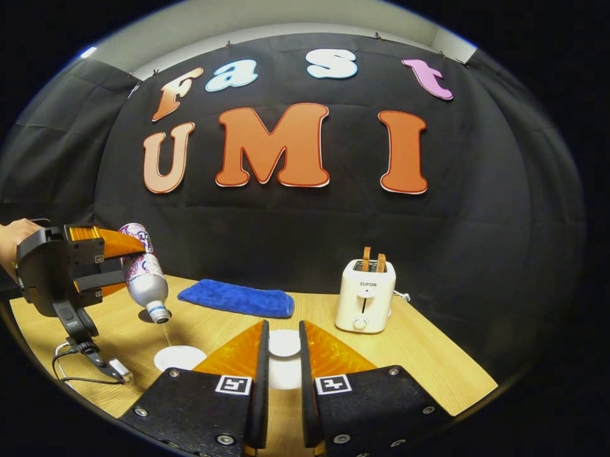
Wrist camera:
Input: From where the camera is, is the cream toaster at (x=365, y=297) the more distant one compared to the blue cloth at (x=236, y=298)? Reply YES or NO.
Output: NO.
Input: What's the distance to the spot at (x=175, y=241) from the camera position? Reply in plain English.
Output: 684mm or so.
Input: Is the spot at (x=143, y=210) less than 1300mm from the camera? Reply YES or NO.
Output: YES.
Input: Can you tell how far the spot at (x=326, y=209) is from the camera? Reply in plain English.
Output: Somewhere near 593mm.
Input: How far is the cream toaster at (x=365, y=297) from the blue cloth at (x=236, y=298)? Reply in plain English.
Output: 382mm
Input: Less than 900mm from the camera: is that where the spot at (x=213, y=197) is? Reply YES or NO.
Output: YES.
